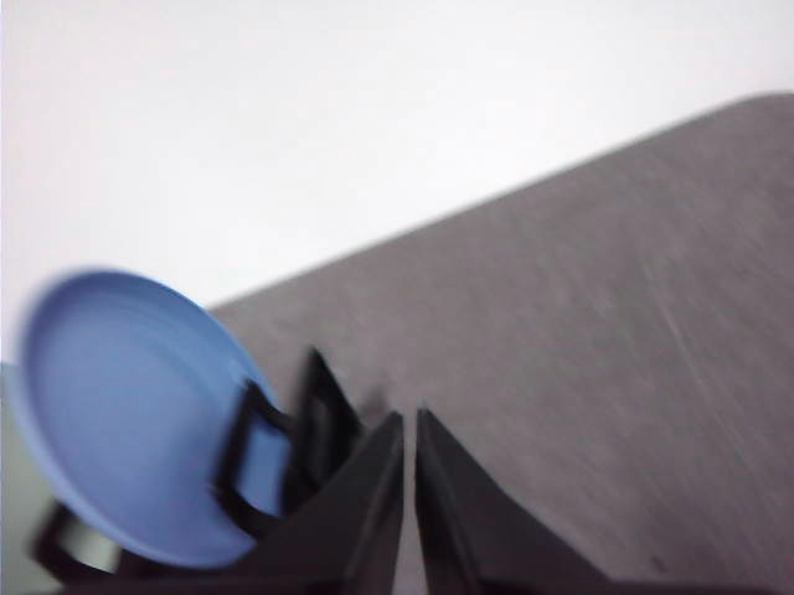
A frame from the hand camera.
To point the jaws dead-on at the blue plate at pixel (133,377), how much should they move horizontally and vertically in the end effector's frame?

Left by 0.177 meters / down by 0.108 meters.

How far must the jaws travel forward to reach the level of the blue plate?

0.215 meters.

